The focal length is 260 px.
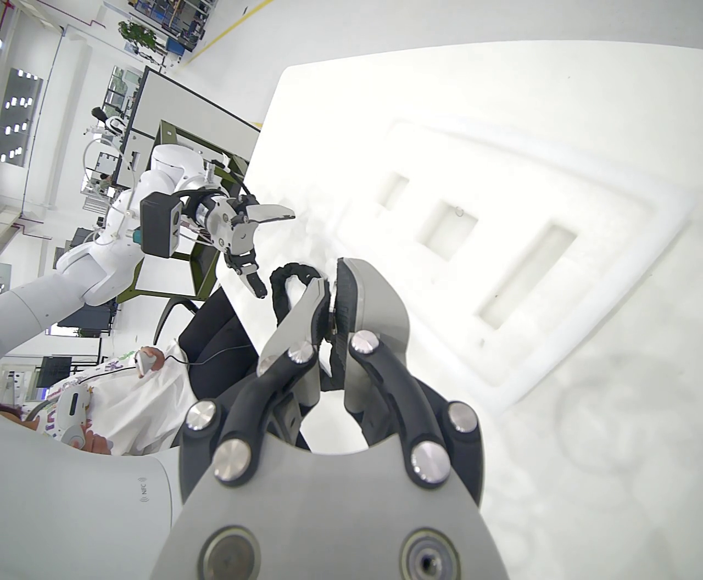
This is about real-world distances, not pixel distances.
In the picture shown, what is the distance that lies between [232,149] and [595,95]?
2.038m

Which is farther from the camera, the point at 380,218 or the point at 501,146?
the point at 380,218

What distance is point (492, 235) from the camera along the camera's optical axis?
0.229 m

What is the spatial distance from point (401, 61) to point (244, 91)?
308.1cm

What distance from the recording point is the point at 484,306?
228 millimetres

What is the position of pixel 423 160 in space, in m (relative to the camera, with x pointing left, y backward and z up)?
(-0.090, -0.288, 0.136)

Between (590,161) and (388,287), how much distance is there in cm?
19.5

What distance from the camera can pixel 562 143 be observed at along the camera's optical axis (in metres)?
0.218

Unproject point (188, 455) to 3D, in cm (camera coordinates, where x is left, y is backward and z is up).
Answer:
(3.7, -6.1, -4.2)

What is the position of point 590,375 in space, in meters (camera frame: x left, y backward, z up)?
(-0.195, -0.192, -0.073)

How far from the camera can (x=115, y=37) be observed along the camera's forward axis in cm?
430.4

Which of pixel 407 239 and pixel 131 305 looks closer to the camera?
pixel 407 239

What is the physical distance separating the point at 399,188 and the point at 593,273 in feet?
0.701

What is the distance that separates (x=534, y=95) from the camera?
0.238 metres

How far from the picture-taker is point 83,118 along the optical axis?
446.2cm

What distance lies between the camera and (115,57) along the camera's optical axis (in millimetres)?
4443

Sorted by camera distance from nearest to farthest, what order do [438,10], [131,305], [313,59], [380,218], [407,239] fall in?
[407,239] < [380,218] < [438,10] < [313,59] < [131,305]

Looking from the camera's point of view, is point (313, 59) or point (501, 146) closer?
point (501, 146)

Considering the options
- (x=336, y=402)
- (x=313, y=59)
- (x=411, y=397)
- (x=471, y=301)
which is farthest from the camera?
(x=313, y=59)

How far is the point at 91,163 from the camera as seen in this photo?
14.760 ft

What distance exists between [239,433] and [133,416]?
1.012 m

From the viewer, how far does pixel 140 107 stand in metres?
1.445

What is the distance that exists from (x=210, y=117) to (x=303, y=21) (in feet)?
3.928
